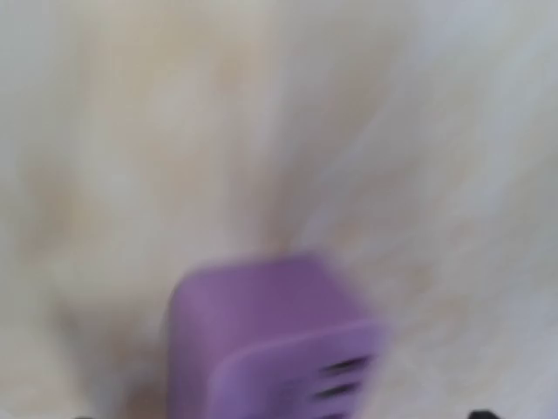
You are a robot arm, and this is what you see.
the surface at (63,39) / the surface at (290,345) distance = 7.9 centimetres.
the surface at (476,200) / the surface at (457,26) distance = 6.8 centimetres.
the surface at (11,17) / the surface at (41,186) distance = 3.4 centimetres.
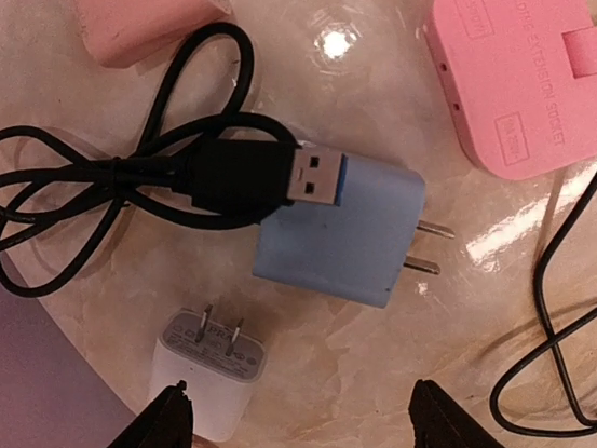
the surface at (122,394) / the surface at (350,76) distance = 19.4 centimetres.
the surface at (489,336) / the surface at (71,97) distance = 19.5 centimetres.
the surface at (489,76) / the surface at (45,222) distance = 16.3 centimetres.
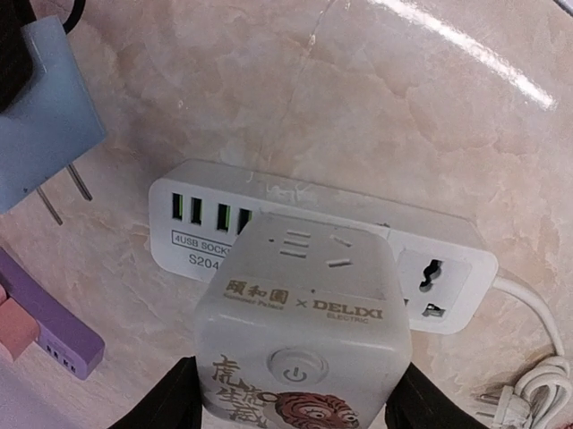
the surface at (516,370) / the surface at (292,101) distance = 24.1 centimetres.
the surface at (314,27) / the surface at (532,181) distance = 13.0 centimetres.
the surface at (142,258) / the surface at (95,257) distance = 4.6 centimetres.
